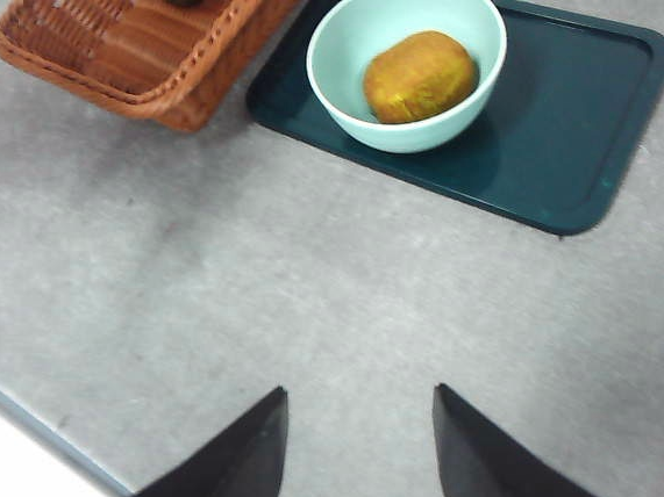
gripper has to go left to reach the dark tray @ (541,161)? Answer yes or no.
no
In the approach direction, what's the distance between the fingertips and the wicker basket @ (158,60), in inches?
14.4
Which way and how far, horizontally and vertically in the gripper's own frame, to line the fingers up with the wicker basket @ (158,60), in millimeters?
164 to the left and 81 up
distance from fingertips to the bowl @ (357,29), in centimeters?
30.5
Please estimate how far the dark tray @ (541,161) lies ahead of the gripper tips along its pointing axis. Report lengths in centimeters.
23.5
